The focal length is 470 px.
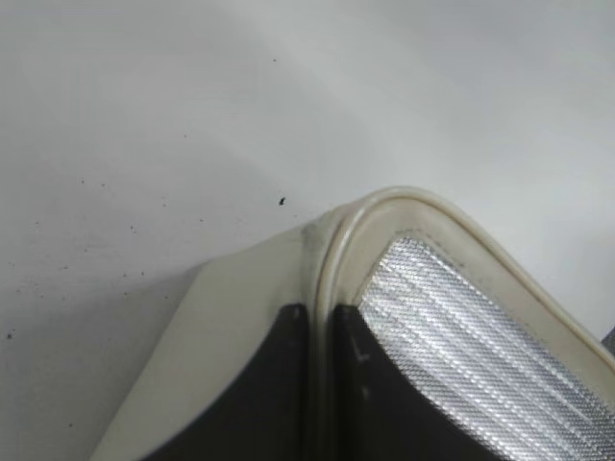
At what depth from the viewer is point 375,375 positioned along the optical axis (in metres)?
0.085

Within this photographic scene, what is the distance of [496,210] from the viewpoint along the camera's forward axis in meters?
0.323

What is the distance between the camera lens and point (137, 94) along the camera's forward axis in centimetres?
24.5

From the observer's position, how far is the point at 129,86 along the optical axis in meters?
0.244

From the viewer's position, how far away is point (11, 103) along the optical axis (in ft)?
0.728

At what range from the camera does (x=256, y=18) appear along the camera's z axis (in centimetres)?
28.0

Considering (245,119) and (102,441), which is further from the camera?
(245,119)

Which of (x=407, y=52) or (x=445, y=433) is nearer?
(x=445, y=433)

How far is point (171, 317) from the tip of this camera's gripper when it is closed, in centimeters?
13.0

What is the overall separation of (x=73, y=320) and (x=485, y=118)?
286 mm

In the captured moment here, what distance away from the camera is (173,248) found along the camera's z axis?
0.237 m

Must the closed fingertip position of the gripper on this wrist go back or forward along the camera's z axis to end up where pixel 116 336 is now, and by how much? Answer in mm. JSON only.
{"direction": "forward", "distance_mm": 99}

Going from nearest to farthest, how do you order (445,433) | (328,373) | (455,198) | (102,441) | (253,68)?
1. (445,433)
2. (328,373)
3. (102,441)
4. (253,68)
5. (455,198)

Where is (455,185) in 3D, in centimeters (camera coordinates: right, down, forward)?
(9.8, -1.9, 31.4)

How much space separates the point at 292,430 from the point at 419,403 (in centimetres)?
2.1

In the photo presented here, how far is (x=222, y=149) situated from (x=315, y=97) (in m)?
0.069

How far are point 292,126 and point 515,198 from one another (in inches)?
6.65

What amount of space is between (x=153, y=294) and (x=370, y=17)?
222mm

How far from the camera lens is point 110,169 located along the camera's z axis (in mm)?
233

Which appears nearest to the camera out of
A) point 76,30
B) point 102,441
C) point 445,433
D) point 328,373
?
point 445,433

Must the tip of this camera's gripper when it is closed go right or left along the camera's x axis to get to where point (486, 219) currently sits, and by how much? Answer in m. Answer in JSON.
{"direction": "right", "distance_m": 0.118}

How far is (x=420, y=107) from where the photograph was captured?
0.316m

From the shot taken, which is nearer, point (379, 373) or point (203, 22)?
point (379, 373)

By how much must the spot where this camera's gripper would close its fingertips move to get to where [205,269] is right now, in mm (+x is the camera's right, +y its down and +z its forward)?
(-54, -4, 117)

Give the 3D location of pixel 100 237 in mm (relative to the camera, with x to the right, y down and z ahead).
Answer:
(-98, 11, 225)

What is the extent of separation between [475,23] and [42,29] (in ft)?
0.929

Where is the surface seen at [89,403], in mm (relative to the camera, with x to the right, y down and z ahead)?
(-96, 83, 210)
